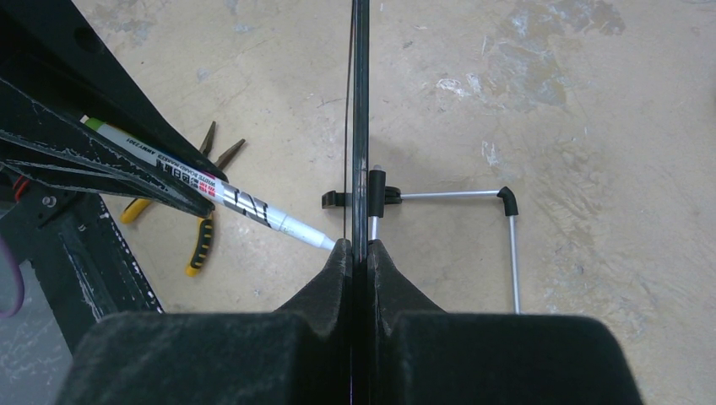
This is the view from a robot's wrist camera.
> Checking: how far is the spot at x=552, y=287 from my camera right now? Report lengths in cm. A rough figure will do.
31 centimeters.
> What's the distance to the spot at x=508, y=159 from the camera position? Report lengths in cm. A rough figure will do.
About 33 centimeters from the camera.
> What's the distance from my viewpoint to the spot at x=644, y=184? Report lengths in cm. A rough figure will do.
About 31 centimeters from the camera.
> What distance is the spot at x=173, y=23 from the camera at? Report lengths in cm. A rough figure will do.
Around 43 centimeters.
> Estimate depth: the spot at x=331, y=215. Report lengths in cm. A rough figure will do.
Around 36 centimeters.
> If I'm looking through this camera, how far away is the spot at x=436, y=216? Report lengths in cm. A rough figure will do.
34 centimeters or so.
